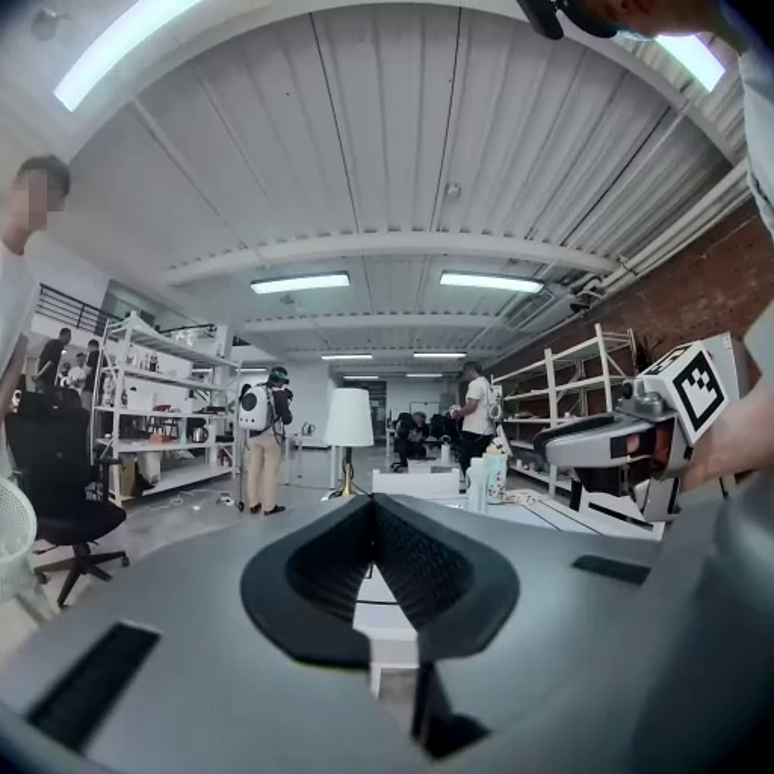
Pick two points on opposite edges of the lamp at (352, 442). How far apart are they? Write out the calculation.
True size ≈ 14.1 cm
Endpoints: (325, 442), (372, 442)
Size in pixels = 372 - 325 = 47 px
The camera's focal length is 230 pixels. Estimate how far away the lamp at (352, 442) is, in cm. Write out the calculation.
Depth = focal length · true size / size in pixels = 230 · 14.1 / 47 = 69.0 cm
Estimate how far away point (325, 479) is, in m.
3.627
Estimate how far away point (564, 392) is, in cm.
266.5
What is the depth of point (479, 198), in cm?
156.0
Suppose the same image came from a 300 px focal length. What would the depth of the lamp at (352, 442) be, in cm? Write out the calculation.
Depth = focal length · true size / size in pixels = 300 · 14.1 / 47 = 90.0 cm
